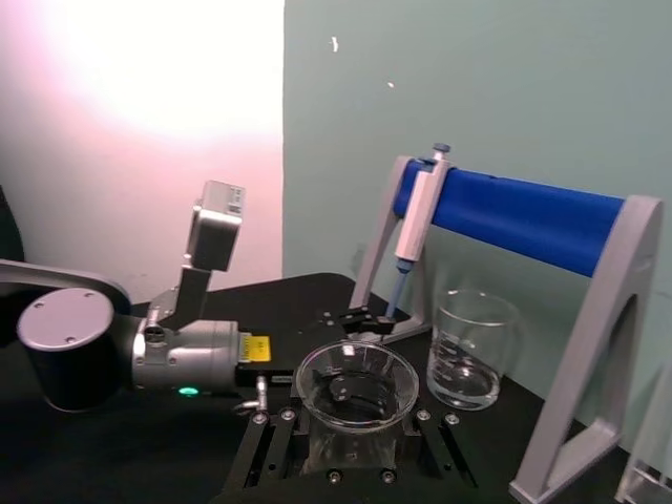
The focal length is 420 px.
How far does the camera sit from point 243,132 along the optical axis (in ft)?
3.147

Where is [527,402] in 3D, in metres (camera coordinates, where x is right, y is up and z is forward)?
(0.234, -0.182, 0.495)

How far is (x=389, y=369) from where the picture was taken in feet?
0.522

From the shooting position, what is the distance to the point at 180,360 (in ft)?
0.987

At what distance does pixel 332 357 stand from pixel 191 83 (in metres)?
0.871

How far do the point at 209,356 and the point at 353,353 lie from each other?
0.180 meters

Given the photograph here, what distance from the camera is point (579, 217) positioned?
351 millimetres

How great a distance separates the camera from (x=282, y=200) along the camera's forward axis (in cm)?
106.3

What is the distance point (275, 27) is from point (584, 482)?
96.5 cm

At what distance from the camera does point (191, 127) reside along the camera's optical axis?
90.5 centimetres

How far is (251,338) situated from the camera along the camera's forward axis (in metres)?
0.338

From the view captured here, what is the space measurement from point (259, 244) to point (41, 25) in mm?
612

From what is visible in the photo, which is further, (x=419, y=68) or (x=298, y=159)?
(x=298, y=159)

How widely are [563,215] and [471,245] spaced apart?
0.213 meters

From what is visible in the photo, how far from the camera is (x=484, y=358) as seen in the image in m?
0.457

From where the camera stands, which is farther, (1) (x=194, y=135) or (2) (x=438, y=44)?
(1) (x=194, y=135)

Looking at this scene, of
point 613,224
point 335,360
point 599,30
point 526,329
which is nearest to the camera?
point 335,360

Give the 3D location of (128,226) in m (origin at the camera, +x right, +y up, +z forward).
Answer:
(-0.454, 0.058, 0.913)

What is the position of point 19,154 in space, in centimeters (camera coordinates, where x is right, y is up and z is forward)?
(-59.7, 18.5, 77.9)

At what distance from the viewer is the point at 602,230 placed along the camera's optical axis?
1.103ft

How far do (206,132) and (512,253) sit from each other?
70.4 centimetres

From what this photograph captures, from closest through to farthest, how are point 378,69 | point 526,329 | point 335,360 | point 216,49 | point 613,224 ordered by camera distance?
1. point 335,360
2. point 613,224
3. point 526,329
4. point 378,69
5. point 216,49

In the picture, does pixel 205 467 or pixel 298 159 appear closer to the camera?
pixel 205 467
